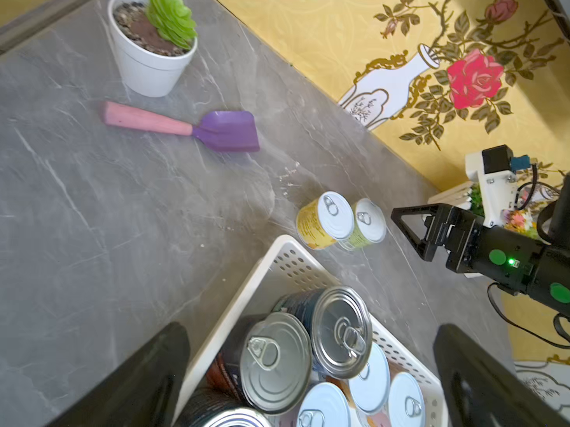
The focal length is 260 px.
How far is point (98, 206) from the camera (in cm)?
28.9
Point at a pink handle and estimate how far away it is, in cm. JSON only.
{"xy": [119, 115], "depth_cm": 30.6}
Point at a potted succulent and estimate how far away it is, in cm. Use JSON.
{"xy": [153, 35], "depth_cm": 31.0}
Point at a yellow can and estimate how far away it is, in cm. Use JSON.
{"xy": [324, 222], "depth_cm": 39.0}
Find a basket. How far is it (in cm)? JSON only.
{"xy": [288, 271], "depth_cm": 36.3}
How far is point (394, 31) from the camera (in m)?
0.520
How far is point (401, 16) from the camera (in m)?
0.497
